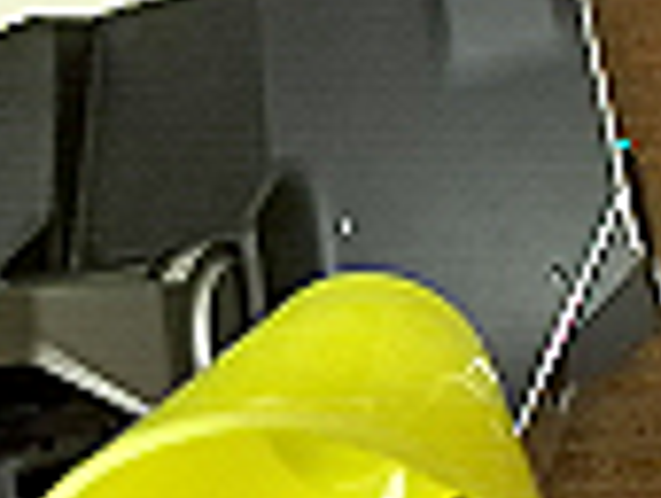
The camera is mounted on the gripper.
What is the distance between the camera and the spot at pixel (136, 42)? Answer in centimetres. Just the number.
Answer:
62.2
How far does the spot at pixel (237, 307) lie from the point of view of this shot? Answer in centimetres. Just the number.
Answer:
42.6
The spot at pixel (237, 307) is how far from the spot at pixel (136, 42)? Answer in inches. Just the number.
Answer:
12.3
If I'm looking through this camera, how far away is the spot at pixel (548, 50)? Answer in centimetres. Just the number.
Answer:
43.0
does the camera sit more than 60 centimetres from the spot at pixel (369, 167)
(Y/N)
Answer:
N
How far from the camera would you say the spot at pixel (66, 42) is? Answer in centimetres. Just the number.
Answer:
61.1
